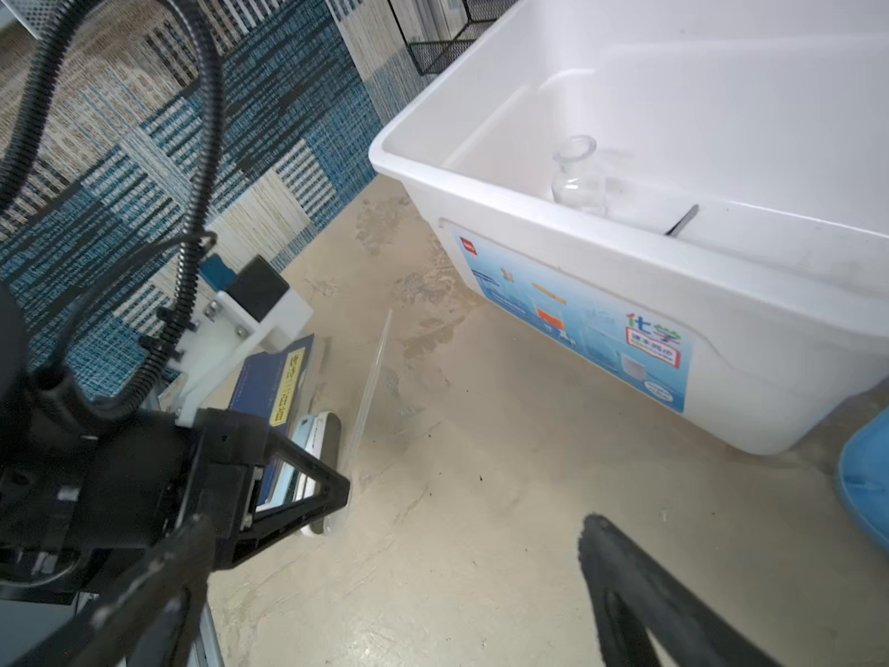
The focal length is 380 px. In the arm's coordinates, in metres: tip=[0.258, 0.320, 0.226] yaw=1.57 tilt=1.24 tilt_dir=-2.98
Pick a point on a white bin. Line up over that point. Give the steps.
White bin: at (762, 106)
Where the gripper would land: (539, 628)
Gap right in the image ≈ 0.240 m
Gap up in the image ≈ 0.260 m
Image right, in the arm's axes = (cos(yaw), sin(yaw)) = (cos(1.57), sin(1.57)) = (0.001, 1.000)
Image up, in the arm's axes = (-sin(yaw), cos(yaw)) = (-1.000, 0.001)
Move = gap right × image right + gap up × image up = 0.240 × (0.001, 1.000) + 0.260 × (-1.000, 0.001) = (-0.260, 0.240) m
Goal = tip + move = (0.258, 0.320) + (-0.260, 0.240) = (-0.002, 0.560) m
Length of the move = √((-0.260)² + 0.240²) = 0.354 m
Lined up already (within 0.02 m)? 0.354 ≥ 0.02, so no
